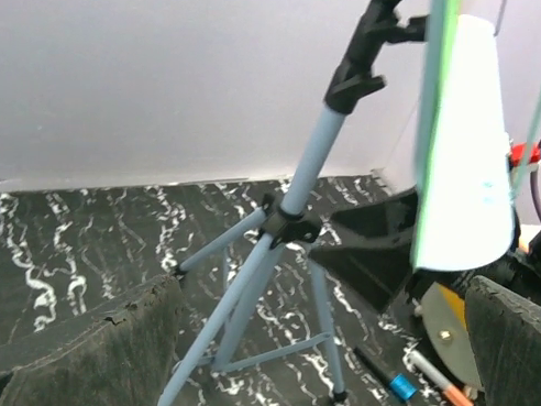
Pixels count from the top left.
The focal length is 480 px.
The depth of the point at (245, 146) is 90.1 cm.
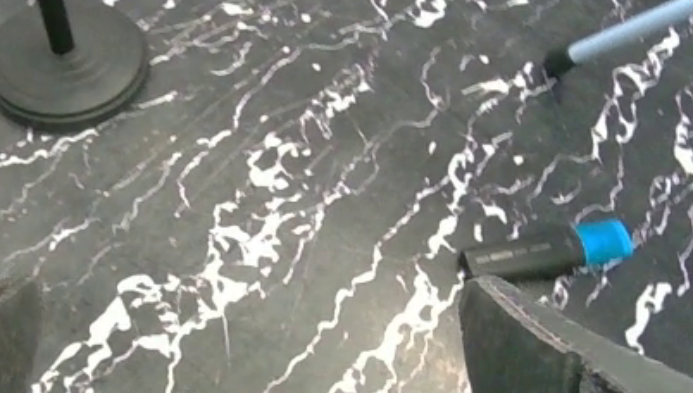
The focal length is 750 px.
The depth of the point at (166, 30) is 54.2 cm.
